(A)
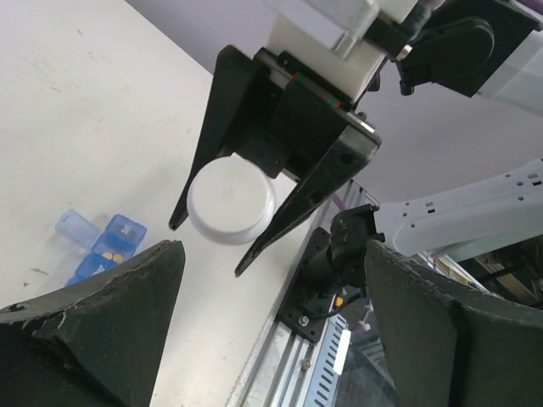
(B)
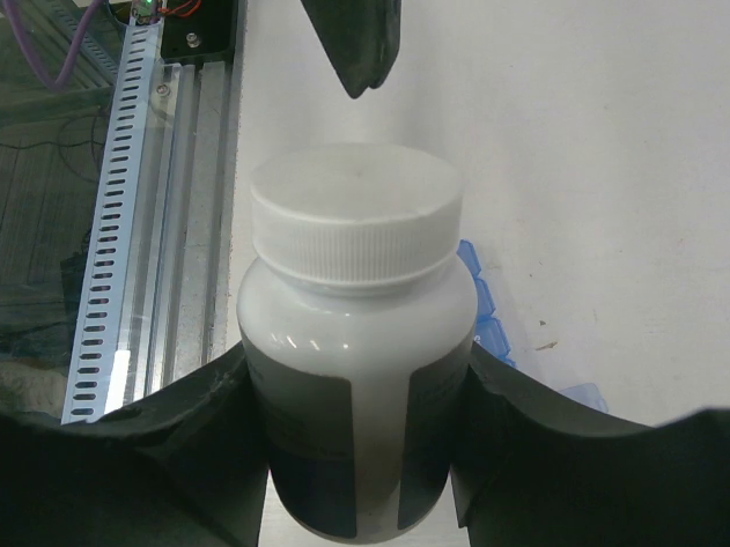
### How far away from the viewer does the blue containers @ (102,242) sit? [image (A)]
It's 35.6 cm away.

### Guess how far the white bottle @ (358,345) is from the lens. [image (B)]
Estimated at 7.7 cm.

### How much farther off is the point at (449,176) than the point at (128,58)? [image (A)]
Around 11.1 cm deeper.

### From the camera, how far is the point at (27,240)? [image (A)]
Roughly 33.2 cm from the viewpoint.

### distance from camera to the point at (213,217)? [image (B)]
I'd estimate 37.4 cm.

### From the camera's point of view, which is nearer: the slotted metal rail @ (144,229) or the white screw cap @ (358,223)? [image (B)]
It looks like the white screw cap is nearer.

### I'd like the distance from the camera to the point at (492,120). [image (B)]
The depth is 36.7 cm.

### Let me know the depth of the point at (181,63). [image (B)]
About 42.9 cm.

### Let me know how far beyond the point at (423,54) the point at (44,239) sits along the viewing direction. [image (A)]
12.8 cm farther.

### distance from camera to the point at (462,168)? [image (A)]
I'd say 65.4 cm.

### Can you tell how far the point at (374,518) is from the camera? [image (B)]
It's 10.5 cm away.

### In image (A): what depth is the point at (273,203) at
I'd estimate 18.1 cm.

